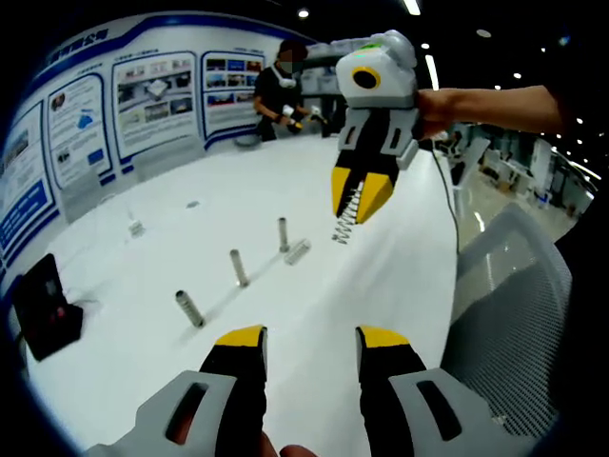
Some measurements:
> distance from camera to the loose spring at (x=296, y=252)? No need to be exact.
About 32 cm.
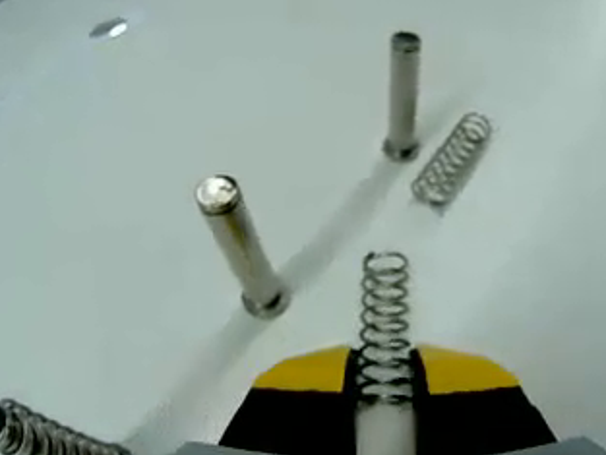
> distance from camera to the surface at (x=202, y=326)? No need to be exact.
About 14 cm.
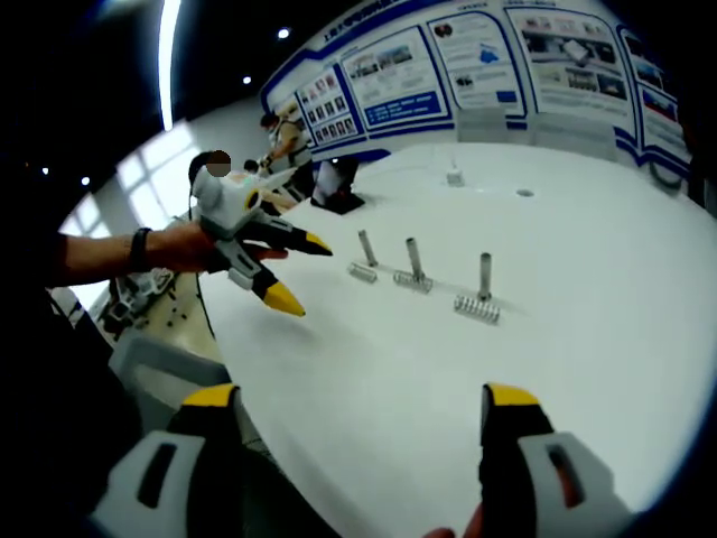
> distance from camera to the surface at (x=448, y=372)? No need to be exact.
About 19 cm.
